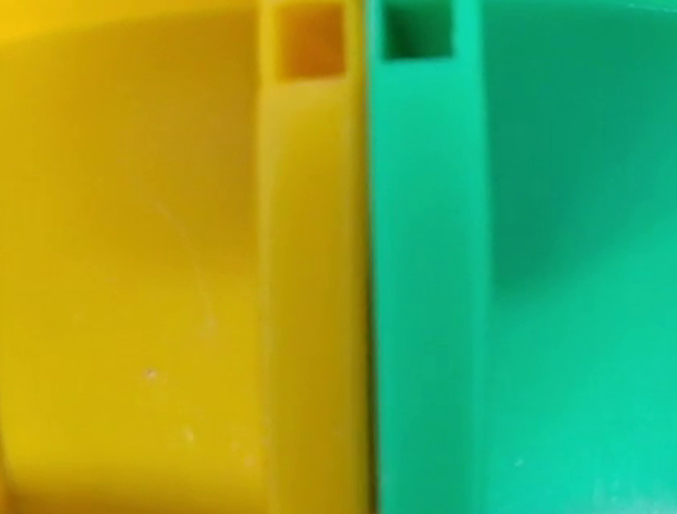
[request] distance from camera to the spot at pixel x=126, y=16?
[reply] 0.134 m.
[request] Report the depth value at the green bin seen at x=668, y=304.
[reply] 0.123 m.
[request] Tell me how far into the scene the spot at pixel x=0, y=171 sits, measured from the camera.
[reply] 0.147 m.
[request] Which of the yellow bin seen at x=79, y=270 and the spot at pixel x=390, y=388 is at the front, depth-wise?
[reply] The spot at pixel x=390, y=388.
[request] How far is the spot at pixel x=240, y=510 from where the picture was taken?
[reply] 0.143 m.
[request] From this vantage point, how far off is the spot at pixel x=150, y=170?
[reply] 0.139 m.
